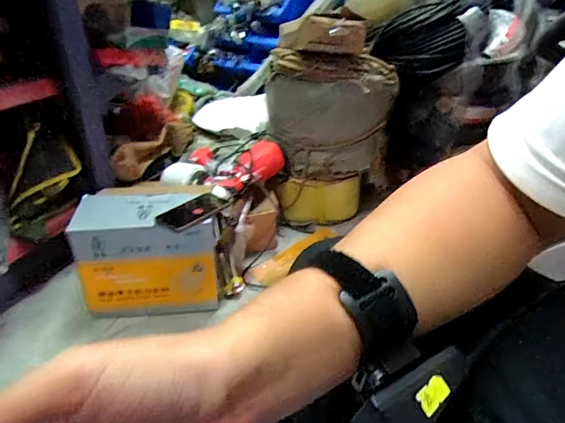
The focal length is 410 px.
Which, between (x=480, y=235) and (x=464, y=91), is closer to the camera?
(x=480, y=235)

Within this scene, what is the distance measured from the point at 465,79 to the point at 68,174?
1120mm

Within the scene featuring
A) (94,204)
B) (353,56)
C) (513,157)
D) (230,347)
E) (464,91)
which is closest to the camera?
(230,347)

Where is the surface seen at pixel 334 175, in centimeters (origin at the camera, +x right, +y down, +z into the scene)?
(15.7, -10.9, 123.2)

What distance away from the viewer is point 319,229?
1.29 m

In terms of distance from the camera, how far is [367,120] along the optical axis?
122.1 cm

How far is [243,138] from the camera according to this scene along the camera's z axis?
138.3cm

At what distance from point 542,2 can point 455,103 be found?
1.628 feet

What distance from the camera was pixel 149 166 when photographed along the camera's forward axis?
1.24m

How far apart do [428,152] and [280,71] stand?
21.21 inches

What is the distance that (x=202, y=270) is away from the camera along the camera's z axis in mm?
926

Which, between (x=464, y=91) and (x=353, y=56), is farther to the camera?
(x=464, y=91)

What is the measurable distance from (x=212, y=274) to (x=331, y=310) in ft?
2.49

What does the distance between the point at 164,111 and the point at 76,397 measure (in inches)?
53.26

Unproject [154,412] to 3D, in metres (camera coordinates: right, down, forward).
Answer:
(-0.051, 0.080, 0.161)

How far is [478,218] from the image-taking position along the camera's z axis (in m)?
0.26

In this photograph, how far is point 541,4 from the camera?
1331mm

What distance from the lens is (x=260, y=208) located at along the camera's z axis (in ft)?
3.68

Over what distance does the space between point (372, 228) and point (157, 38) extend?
1108 mm

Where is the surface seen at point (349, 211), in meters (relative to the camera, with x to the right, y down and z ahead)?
(0.217, -0.001, 1.320)

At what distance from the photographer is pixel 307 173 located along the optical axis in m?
1.21

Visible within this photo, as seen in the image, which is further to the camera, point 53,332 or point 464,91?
point 464,91

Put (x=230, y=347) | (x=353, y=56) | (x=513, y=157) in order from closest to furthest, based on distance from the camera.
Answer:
(x=230, y=347), (x=513, y=157), (x=353, y=56)
